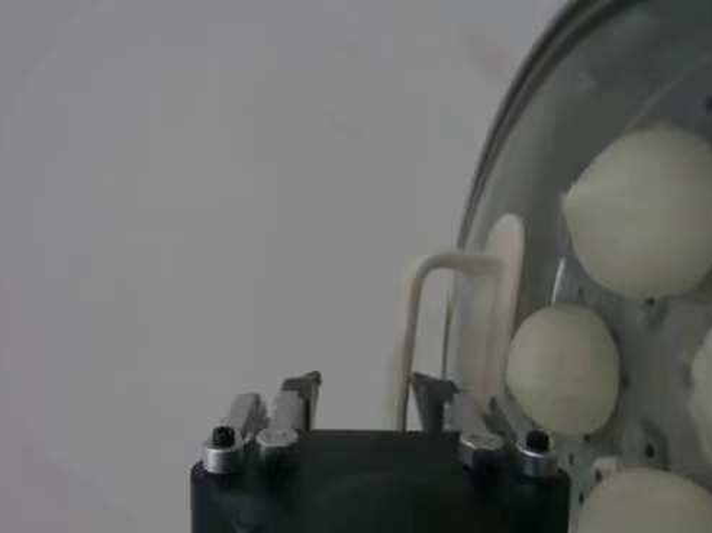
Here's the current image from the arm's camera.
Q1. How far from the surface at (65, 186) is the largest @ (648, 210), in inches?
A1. 22.2

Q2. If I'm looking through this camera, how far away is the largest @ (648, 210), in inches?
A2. 8.3

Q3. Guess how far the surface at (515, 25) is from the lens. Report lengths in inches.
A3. 21.4

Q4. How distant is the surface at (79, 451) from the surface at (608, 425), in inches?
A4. 20.5

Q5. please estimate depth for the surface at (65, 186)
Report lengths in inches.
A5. 21.0

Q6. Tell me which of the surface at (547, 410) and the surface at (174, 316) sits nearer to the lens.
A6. surface at (547, 410)

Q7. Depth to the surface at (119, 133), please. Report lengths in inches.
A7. 21.2

